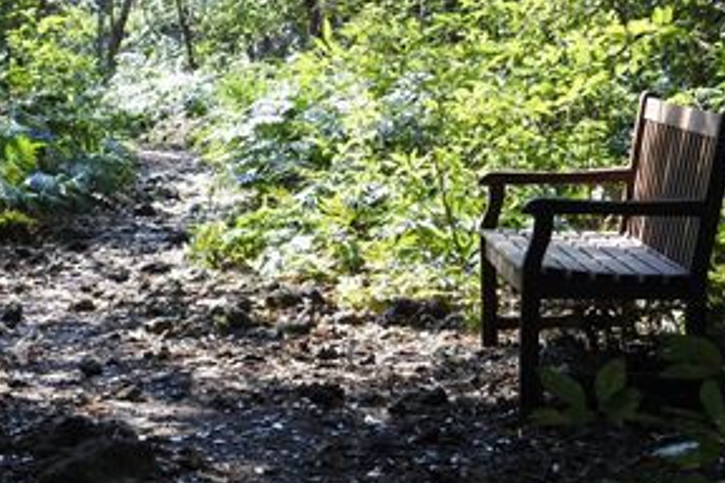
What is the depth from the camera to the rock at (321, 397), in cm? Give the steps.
Edges: (297, 393), (345, 397)
Real span parallel to the image plane ≈ 20.5 cm
Span in the image = √((345 − 297)² + (397 − 393)²) = 48 px
Focal length ≈ 1330 px
Depth = focal length × real span ÷ span in the image = 1330 × 20.5 ÷ 48 = 568.0 cm
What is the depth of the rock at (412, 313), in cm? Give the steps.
Edges: (379, 313), (453, 311)
Real span parallel to the image plane ≈ 38.4 cm
Span in the image = √((453 − 379)² + (313 − 311)²) = 74 px
Depth = focal length × real span ÷ span in the image = 1330 × 38.4 ÷ 74 = 690.2 cm
